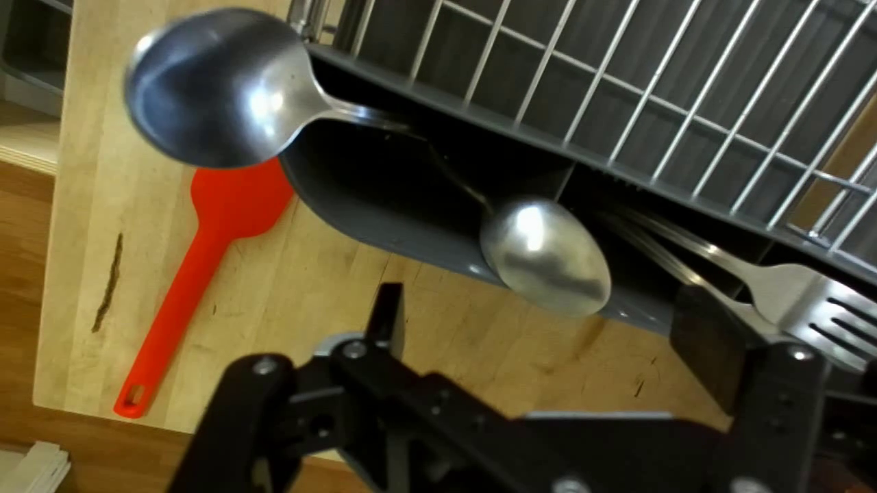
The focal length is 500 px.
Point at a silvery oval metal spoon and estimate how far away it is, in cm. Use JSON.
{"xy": [548, 256], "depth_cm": 17.0}
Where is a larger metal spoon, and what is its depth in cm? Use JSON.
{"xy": [222, 90], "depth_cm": 12.0}
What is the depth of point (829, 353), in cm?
18.9
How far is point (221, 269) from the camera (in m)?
0.34
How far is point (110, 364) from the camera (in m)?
0.36
